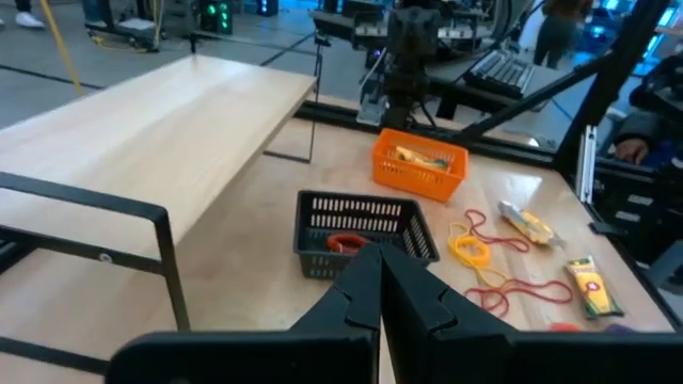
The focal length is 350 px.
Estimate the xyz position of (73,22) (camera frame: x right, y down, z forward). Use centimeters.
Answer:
(-295.7, -188.4, 373.4)

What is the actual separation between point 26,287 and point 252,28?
4.39m

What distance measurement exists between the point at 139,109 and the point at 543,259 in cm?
52.6

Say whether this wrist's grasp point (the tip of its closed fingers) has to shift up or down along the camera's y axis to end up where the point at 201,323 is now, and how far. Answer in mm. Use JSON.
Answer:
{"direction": "down", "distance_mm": 102}

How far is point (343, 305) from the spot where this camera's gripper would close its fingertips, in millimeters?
44

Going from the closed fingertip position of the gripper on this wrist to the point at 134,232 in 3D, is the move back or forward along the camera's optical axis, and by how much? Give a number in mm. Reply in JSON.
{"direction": "forward", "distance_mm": 97}

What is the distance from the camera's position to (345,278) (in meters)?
0.08

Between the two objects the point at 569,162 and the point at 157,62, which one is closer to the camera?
the point at 569,162

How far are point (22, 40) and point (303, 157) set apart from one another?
155.94 inches

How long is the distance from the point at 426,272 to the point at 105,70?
11.560 ft

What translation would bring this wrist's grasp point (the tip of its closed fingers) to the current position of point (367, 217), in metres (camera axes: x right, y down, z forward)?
(0.020, 0.009, 0.342)

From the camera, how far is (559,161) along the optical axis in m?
0.71

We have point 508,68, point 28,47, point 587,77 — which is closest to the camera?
point 587,77

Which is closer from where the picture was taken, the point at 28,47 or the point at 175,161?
the point at 175,161

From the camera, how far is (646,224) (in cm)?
73.8

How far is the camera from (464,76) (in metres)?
0.92

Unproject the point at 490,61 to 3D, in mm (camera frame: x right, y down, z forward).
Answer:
(441, -405, 1036)

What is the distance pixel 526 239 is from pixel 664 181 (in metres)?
0.44

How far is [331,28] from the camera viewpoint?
110.7cm

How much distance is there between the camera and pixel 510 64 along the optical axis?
1.06 metres

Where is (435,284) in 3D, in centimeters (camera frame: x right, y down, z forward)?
(2.0, 2.0, 7.6)

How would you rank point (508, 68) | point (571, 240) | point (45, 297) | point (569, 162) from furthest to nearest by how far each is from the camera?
point (508, 68) > point (569, 162) > point (571, 240) > point (45, 297)

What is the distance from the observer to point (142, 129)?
1.019 feet

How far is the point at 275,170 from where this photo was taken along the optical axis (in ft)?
1.85

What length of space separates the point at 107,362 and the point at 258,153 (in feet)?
0.70

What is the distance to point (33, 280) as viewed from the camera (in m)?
0.34
